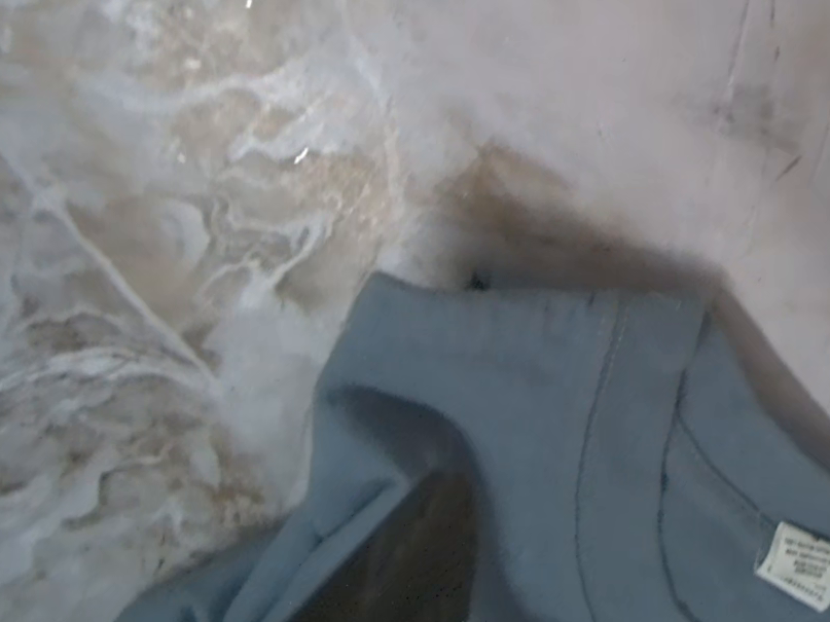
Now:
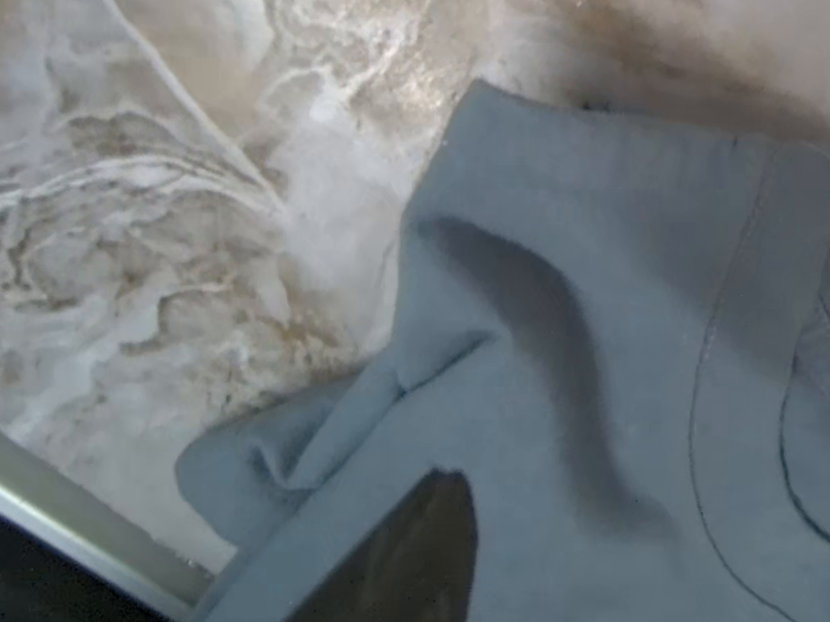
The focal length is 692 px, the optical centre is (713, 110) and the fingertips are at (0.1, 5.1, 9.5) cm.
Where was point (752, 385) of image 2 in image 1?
[628, 502]
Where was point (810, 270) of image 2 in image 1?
[666, 398]
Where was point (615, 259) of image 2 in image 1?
[497, 407]
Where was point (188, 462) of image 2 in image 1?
out of view
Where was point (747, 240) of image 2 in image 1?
[607, 379]
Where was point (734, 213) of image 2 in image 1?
[594, 358]
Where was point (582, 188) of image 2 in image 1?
[463, 353]
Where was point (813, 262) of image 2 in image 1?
[667, 391]
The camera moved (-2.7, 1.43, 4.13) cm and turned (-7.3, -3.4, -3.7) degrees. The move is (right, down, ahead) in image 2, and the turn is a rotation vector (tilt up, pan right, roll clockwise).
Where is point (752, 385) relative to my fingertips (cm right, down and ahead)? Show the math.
Match in image 1: (628, 502)
Lens distortion: small
With the camera's turn undone = (628, 502) rotated by (7.3, 3.4, 3.7) degrees = (653, 386)
Parallax in x = 653 − 752 = -99 px
Pixels from centre = 653 − 713 = -60 px
Depth = (focal length × move right − pixels from centre × move ahead) / parallax = (692 × (-2.7) − (-60) × 4.13) / (-99) = (-1868.4 − (-247.8)) / (-99) = -1620.6 / (-99) = 16.4 cm
Right of the camera ≈ 0.9 cm
Down from the camera ≈ 6.1 cm
Offset = (right, down, depth) − fingertips = (0.9, 6.1, 16.4) − (0.1, 5.1, 9.5) = (0.8, 1.0, 6.9) cm
Is that point where the fingertips would close? no
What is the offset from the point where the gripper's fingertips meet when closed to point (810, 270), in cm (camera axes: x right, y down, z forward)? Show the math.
Match in image 1: (666, 398)
Lens distortion: small
With the camera's turn undone = (666, 398) rotated by (7.3, 3.4, 3.7) degrees = (693, 297)
Parallax in x = 693 − 810 = -117 px
Pixels from centre = 693 − 713 = -20 px
Depth = (focal length × move right − pixels from centre × move ahead) / parallax = (692 × (-2.7) − (-20) × 4.13) / (-117) = (-1868.4 − (-82.6)) / (-117) = -1785.8 / (-117) = 15.3 cm
Right of the camera ≈ 2.2 cm
Down from the camera ≈ 3.3 cm
Offset = (right, down, depth) − fingertips = (2.2, 3.3, 15.3) − (0.1, 5.1, 9.5) = (2.1, -1.8, 5.8) cm
Is that point where the fingertips would close? no
